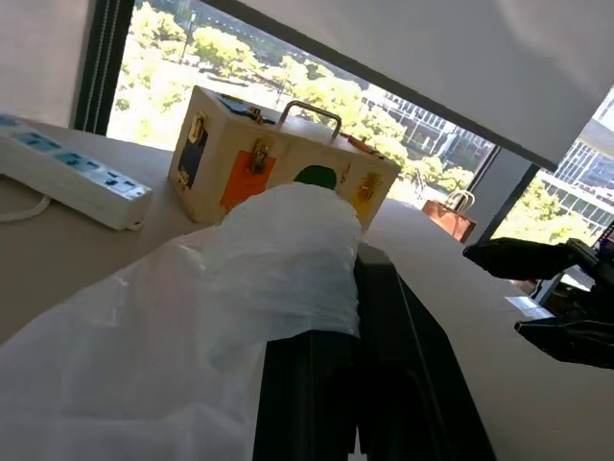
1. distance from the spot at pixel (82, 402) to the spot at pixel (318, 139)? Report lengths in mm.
370
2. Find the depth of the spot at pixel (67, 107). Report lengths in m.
0.649
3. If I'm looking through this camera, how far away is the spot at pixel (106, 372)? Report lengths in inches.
7.5
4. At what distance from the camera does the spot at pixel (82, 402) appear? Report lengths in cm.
17.5
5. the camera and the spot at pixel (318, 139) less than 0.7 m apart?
Yes.
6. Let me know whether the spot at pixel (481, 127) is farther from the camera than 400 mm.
Yes.
